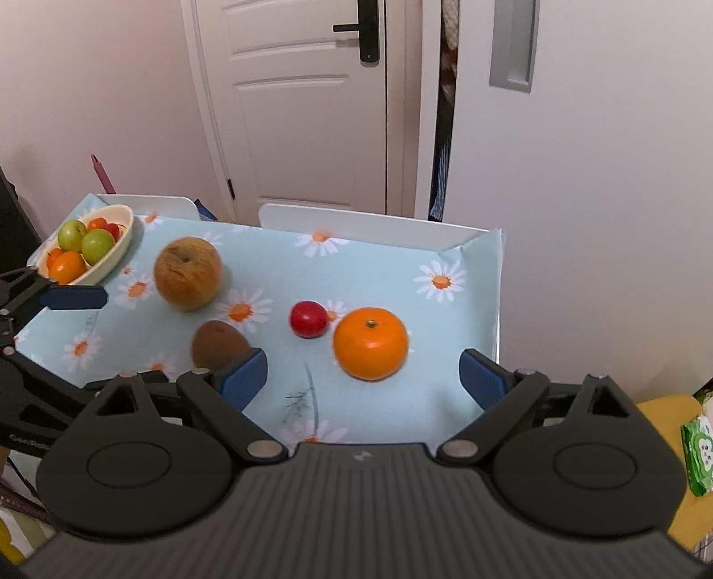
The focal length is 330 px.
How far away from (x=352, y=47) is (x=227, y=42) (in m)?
0.515

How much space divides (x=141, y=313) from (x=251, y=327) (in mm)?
141

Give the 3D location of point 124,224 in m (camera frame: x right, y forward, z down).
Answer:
(-0.364, 0.416, -0.075)

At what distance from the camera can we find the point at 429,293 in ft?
1.036

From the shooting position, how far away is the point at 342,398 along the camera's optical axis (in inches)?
9.57

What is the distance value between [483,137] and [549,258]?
0.198m

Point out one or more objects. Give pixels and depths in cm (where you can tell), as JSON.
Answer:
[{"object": "yellow stool", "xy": [669, 427]}, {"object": "green packet", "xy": [700, 450]}, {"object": "white door", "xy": [308, 103], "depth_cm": 112.1}, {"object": "red fruit", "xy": [308, 319], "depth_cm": 27.3}]

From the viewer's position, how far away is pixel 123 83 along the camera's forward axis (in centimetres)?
78.9

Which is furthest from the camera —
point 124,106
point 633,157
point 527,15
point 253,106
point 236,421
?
point 253,106

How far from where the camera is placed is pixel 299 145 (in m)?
1.260

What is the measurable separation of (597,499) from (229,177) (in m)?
1.643

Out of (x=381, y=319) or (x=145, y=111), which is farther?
(x=145, y=111)

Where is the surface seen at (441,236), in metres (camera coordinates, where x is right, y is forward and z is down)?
(0.085, 0.342, -0.038)

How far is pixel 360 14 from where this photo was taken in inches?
32.87

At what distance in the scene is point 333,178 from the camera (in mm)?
1331

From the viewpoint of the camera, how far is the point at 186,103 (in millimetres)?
1124

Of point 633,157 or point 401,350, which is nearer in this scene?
point 401,350

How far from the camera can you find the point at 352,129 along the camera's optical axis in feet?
3.804
